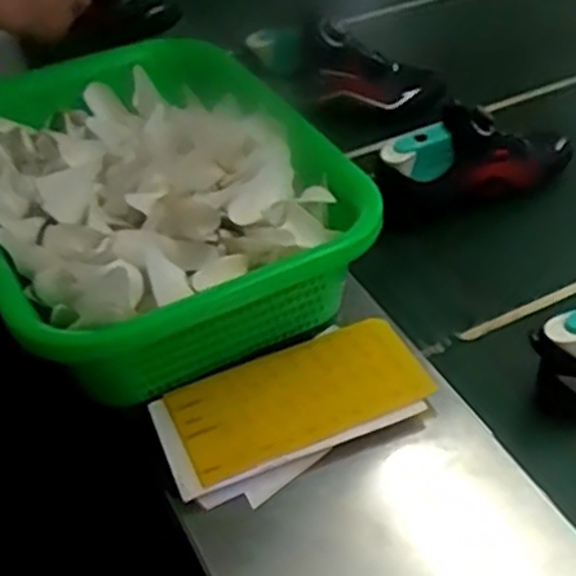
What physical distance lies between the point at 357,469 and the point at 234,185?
0.256 m

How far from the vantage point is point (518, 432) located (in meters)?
0.644

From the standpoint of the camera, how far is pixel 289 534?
536 mm

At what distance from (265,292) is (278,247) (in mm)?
51

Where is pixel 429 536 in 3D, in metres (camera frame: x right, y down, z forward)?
(0.097, 0.171, 0.524)

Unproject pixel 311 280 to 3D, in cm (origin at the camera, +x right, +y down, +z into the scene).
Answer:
(1.9, -0.5, 61.8)

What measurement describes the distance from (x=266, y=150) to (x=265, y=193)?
68 mm

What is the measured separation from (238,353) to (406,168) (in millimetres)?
280

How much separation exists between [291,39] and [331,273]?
47.0cm

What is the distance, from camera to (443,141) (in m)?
0.794

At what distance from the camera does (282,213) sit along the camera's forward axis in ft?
2.129

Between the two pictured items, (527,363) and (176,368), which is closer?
(176,368)

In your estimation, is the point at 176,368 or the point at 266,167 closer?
the point at 176,368

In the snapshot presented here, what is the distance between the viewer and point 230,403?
0.605 m

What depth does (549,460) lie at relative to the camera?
0.628 meters

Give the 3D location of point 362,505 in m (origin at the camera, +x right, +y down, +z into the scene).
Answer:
(0.052, 0.153, 0.543)

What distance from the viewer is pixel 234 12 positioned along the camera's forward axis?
133.6cm

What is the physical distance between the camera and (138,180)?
66.5 centimetres

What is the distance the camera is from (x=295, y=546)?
0.529 metres

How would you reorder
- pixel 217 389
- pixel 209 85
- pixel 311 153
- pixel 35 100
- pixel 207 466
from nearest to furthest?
pixel 207 466, pixel 217 389, pixel 311 153, pixel 35 100, pixel 209 85

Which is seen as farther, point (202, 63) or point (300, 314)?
point (202, 63)

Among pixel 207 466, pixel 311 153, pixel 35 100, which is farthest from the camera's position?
pixel 35 100

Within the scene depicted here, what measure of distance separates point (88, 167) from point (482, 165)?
0.384 metres
